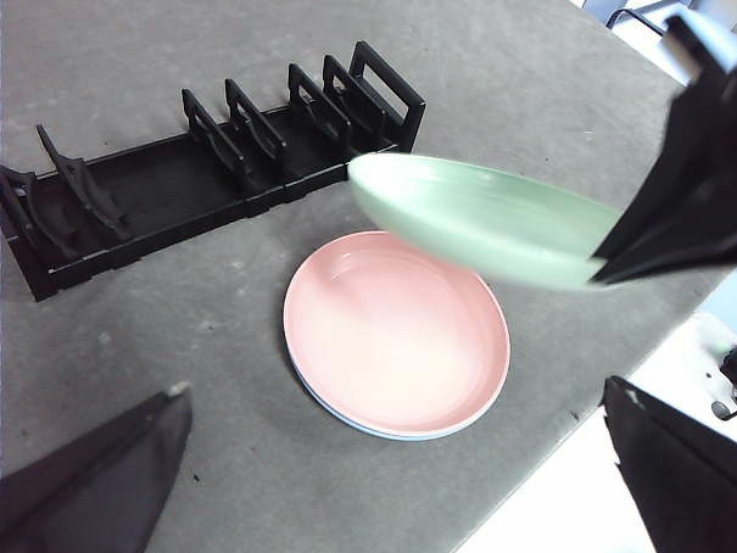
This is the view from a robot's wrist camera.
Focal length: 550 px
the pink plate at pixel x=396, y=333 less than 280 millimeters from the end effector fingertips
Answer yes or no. no
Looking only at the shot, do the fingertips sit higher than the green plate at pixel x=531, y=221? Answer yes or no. No.
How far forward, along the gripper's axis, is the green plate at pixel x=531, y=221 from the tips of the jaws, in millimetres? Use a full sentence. Counting only the direction the gripper points, the green plate at pixel x=531, y=221 is ahead of the jaw tips by 263 millimeters.
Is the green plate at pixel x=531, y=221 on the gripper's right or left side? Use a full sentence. The green plate at pixel x=531, y=221 is positioned to the gripper's right.
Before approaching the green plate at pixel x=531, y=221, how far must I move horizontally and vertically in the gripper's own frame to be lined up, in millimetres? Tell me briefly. It's 90 millimeters right and 35 millimeters down.
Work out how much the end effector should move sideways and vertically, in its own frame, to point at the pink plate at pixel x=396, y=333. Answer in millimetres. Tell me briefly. The gripper should go 4 millimeters left and 165 millimeters down.
